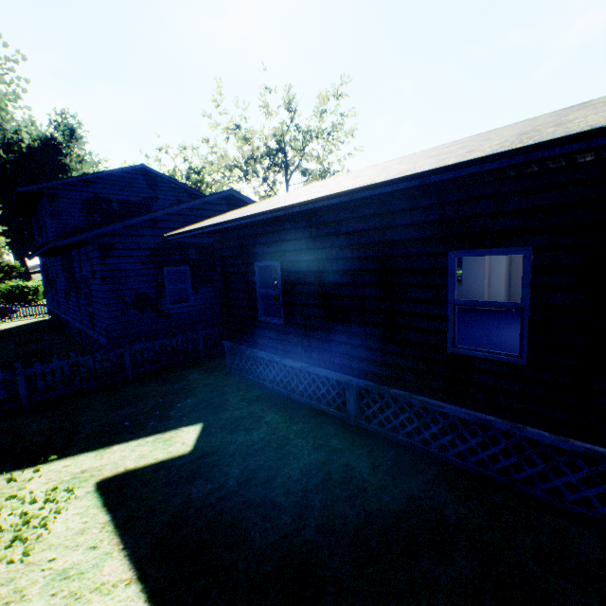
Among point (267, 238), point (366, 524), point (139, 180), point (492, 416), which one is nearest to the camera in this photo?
point (366, 524)

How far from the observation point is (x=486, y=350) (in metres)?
4.51

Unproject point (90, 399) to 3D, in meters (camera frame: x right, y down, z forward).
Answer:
(-6.02, 2.72, 8.58)

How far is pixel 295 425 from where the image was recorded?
6609 millimetres

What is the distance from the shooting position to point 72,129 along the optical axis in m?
59.5

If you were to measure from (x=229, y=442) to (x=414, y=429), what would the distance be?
3772 millimetres

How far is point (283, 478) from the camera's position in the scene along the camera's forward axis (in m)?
5.02

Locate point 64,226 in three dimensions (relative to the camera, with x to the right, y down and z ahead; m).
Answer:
(-13.64, -4.37, 17.36)

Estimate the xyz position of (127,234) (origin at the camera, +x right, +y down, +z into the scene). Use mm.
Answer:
(-6236, -2437, 10758)

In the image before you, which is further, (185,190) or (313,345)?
(185,190)

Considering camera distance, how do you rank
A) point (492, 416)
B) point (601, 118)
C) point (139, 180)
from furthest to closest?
point (139, 180)
point (492, 416)
point (601, 118)

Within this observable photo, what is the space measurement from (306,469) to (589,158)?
5.76 meters

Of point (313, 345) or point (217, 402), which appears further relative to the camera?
point (217, 402)

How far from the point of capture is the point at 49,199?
55.2 feet

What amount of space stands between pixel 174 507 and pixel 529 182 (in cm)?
668

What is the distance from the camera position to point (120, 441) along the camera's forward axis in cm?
636

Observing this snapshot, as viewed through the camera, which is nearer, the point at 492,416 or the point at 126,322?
the point at 492,416

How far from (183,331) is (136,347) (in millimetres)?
1590

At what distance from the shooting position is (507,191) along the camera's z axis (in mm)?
4031

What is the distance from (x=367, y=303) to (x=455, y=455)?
298cm

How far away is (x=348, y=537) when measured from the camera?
3898mm

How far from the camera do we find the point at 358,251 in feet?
19.1

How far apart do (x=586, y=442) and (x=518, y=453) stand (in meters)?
1.77
